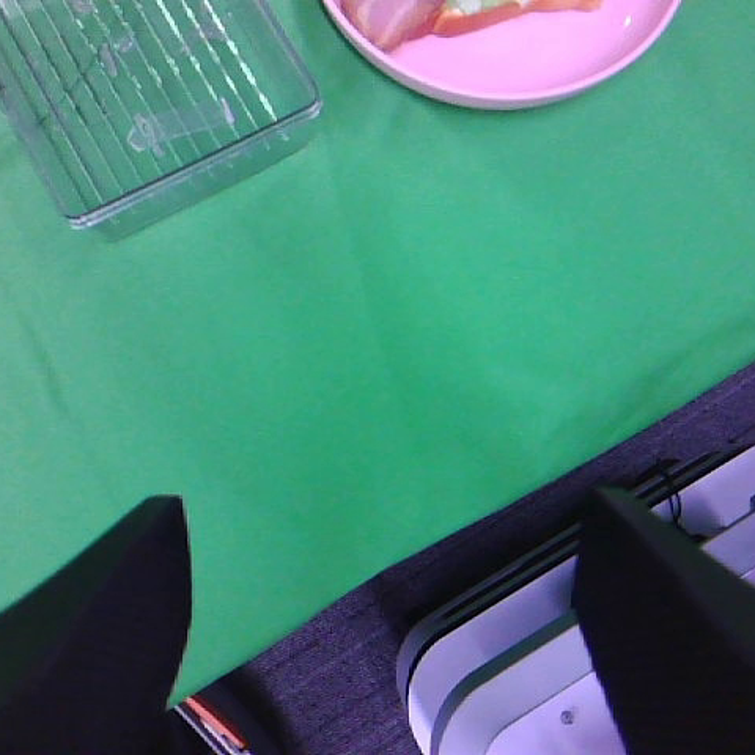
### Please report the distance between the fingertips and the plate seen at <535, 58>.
373 millimetres

